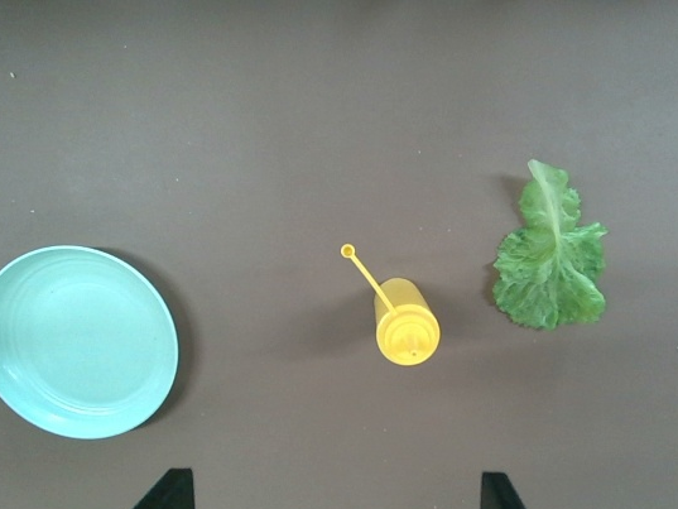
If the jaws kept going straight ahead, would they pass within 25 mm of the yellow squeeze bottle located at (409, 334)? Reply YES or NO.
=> NO.
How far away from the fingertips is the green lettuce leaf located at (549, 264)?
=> 37.6 cm.
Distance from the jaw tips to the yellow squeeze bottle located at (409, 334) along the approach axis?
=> 19.4 cm.
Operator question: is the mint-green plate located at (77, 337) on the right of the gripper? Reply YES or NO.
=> NO.
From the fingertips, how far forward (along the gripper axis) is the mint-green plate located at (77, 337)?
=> 34.0 cm.
